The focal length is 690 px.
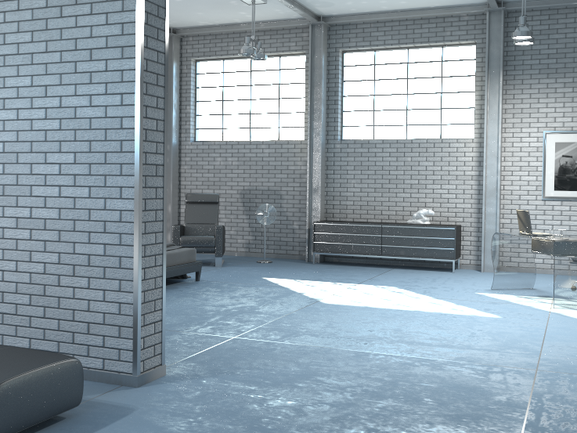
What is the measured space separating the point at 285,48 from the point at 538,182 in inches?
184

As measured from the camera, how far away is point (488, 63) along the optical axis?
1019cm

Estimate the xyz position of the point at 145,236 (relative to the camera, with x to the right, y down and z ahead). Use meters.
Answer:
(-0.89, 0.13, 4.33)

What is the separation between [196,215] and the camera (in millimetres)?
11099

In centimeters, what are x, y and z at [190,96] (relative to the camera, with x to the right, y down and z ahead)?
(-176, -215, 1245)

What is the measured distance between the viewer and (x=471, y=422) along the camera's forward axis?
3738 mm

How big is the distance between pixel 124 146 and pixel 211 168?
8.07 metres

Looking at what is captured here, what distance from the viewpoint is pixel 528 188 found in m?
10.3

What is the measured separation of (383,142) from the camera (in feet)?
36.5

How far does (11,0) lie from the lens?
15.1ft

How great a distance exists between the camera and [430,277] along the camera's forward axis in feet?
31.7

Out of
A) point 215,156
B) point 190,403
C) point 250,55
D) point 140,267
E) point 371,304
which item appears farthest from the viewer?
point 215,156

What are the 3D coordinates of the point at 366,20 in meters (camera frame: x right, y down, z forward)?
(1.23, -3.11, 10.93)

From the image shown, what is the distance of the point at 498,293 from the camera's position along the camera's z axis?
8.31 metres

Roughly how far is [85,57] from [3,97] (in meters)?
0.71

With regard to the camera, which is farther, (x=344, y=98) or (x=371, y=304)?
(x=344, y=98)

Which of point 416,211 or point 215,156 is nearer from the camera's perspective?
point 416,211

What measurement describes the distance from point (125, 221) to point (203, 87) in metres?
8.61

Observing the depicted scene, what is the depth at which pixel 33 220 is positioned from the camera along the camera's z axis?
4.58 metres

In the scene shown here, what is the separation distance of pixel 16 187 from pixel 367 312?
3.67 m

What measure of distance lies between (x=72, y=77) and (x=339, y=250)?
7.00m

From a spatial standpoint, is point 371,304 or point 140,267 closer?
point 140,267

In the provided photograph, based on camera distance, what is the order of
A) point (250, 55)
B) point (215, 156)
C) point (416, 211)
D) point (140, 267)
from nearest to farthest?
point (140, 267) < point (250, 55) < point (416, 211) < point (215, 156)
